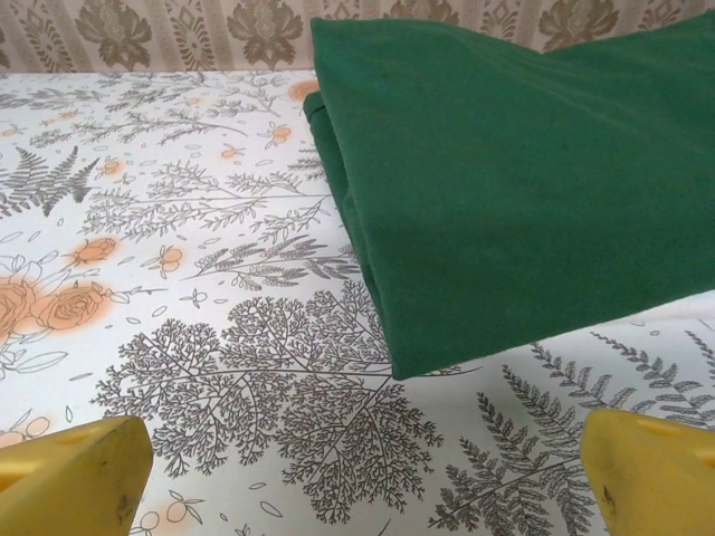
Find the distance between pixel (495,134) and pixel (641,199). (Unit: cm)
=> 6.6
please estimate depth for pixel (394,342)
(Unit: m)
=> 0.151
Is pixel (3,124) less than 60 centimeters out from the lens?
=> Yes
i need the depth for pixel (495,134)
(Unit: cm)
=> 19.8
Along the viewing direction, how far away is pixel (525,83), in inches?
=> 9.1
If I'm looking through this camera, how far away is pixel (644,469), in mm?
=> 75
